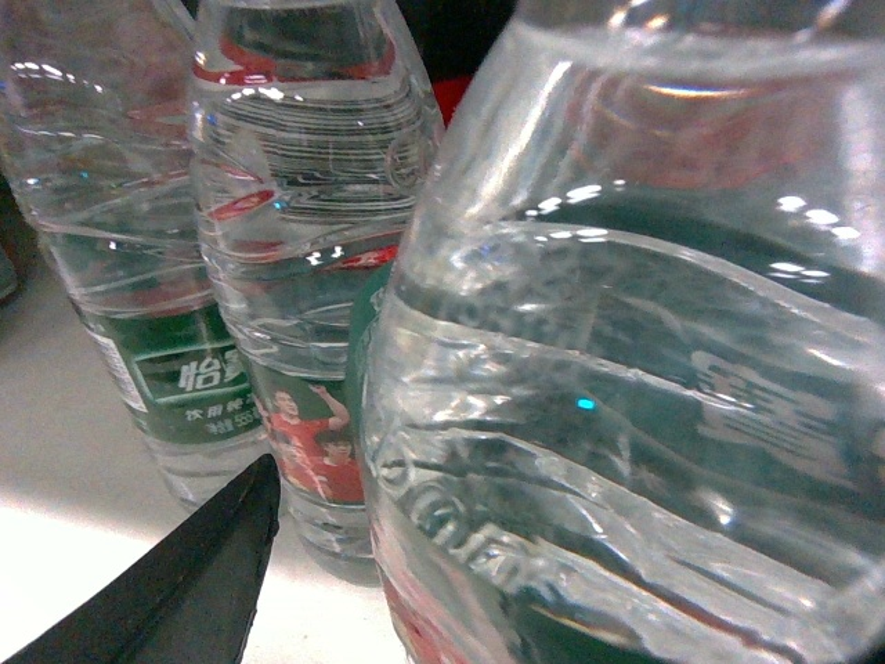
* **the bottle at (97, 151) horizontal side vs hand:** left
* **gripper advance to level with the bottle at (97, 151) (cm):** 6.6
